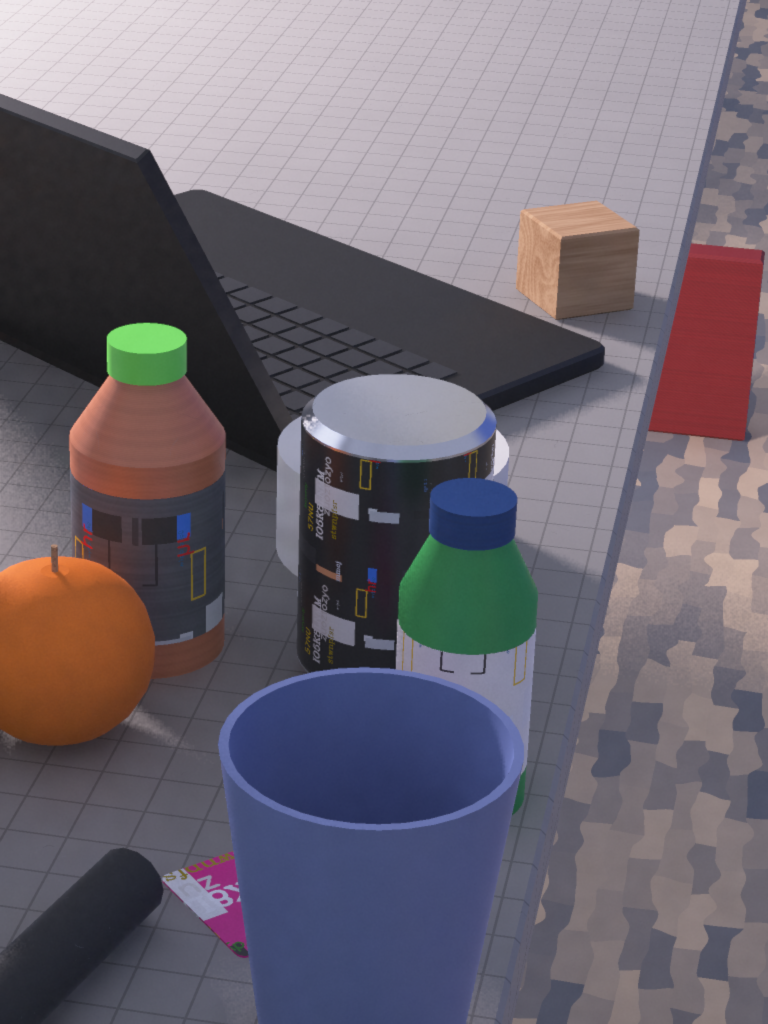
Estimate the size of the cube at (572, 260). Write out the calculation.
Actual size ≈ 6.5 cm
Endpoints: (518, 257), (636, 264)
Size in the image = √((636 − 518)² + (264 − 257)²) = 118 px
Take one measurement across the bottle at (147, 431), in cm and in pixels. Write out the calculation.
Actual size ≈ 11.0 cm
Endpoints: (147, 323), (147, 609)
Size in the image = 609 − 323 = 286 px
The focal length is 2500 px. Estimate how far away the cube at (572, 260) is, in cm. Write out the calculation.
Distance from the camera = focal length × actual size / size in the image = 2500 × 6.5 / 118 = 137.7 cm
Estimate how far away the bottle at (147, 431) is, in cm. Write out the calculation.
Distance from the camera = focal length × actual size / size in the image = 2500 × 11.0 / 286 = 96.2 cm
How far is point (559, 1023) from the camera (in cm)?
214.4
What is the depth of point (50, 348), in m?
1.233
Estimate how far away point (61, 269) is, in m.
1.139
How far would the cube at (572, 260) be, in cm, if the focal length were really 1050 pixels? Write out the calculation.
Distance from the camera = focal length × actual size / size in the image = 1050 × 6.5 / 118 = 57.8 cm
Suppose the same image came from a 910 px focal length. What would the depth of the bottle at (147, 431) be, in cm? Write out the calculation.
Distance from the camera = focal length × actual size / size in the image = 910 × 11.0 / 286 = 35.0 cm
